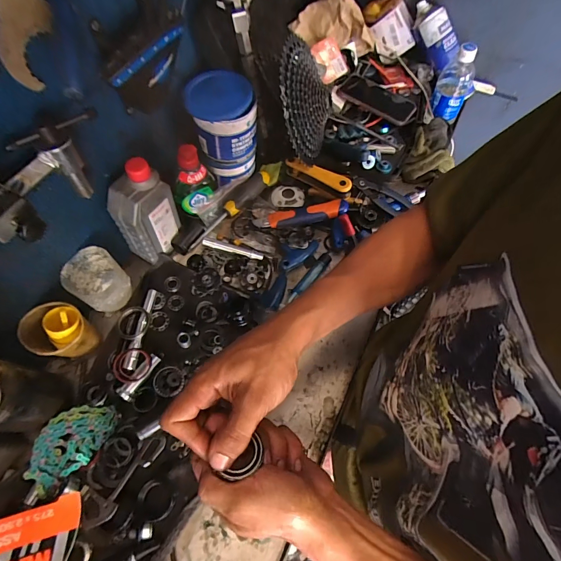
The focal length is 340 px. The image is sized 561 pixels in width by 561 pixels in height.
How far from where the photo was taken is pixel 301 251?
59.4cm

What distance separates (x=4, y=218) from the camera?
1.056 feet

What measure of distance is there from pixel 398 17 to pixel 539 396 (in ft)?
2.663

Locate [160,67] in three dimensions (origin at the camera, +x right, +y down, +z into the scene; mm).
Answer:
(-148, -262, 419)

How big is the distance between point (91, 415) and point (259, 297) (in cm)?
28.8

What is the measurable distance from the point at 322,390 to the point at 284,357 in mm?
254

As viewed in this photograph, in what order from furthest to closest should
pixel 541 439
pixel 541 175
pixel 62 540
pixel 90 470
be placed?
pixel 90 470 > pixel 62 540 > pixel 541 175 > pixel 541 439

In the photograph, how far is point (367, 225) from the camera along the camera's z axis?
1.996 feet

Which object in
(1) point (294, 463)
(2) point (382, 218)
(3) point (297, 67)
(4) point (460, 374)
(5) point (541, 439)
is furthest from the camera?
(2) point (382, 218)

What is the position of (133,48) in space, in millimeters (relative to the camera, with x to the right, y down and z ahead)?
(-160, -252, 371)

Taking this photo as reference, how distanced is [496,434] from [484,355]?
54 millimetres

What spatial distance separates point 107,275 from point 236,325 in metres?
0.221

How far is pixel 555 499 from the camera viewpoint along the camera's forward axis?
0.580 feet

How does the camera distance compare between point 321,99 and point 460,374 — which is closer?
point 460,374

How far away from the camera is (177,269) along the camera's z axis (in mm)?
582

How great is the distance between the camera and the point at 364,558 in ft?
0.849

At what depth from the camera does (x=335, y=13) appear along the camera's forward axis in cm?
68.3

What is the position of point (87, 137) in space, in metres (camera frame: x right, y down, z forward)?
(-0.229, -0.170, 0.405)

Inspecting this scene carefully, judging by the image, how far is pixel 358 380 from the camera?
48.2 centimetres

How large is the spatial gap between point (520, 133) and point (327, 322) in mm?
220

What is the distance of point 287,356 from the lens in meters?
0.282

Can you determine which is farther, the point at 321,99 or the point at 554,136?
the point at 321,99
